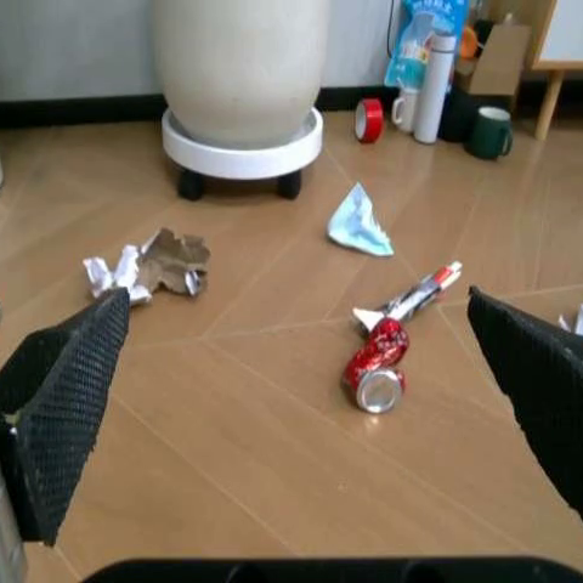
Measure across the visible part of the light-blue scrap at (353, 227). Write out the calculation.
True span ≈ 9.8 cm
Opposite edges: (330, 239), (375, 218)
Apparent span = √((375 − 330)² + (239 − 218)²) = 50 px
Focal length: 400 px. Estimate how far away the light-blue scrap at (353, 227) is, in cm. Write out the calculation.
Distance = focal length × true span ÷ apparent span = 400 × 9.8 ÷ 50 = 78.4 cm
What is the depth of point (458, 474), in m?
0.482
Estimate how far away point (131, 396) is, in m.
0.546
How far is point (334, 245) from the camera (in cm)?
80.6
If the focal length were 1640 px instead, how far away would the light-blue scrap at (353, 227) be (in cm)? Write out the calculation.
Distance = focal length × true span ÷ apparent span = 1640 × 9.8 ÷ 50 = 321.4 cm
